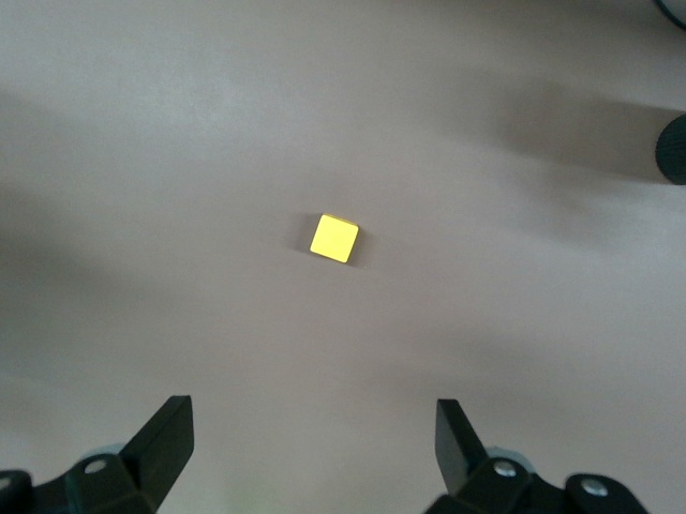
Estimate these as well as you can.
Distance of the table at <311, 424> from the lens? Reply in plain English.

It's about 61.2cm away.

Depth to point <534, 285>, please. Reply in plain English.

That's 57.6cm.

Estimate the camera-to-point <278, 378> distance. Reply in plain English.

The depth is 60.3cm.

